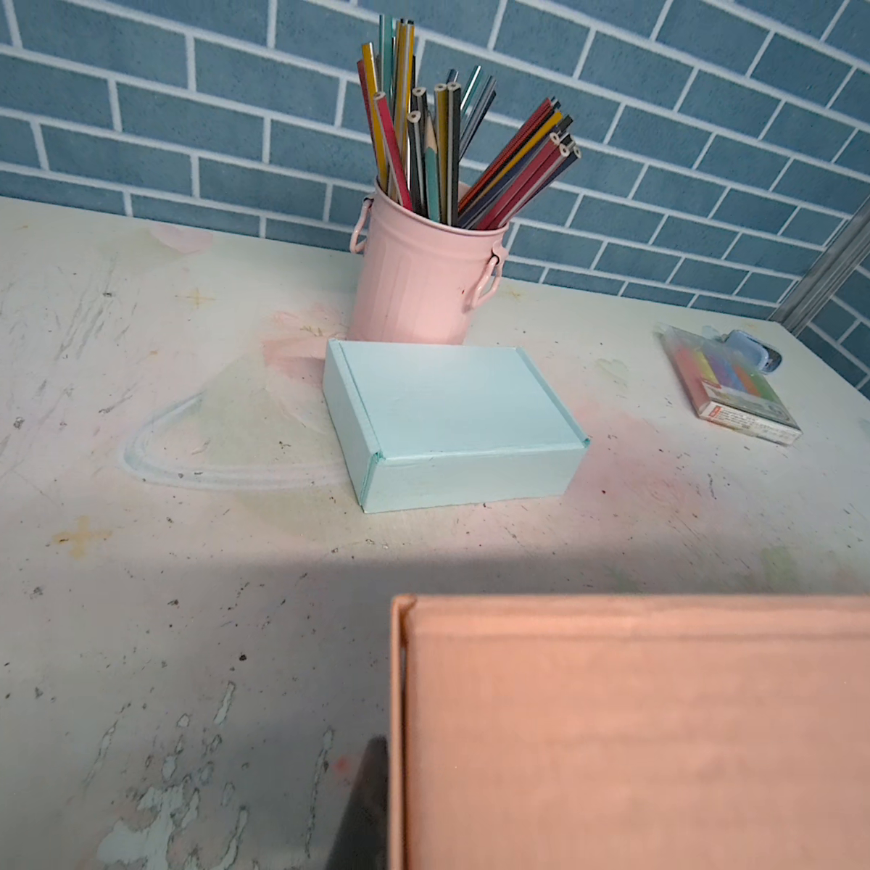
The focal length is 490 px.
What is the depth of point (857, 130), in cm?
58.4
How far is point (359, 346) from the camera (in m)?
0.326
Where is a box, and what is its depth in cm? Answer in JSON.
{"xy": [453, 424], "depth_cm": 29.8}
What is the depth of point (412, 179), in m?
0.285
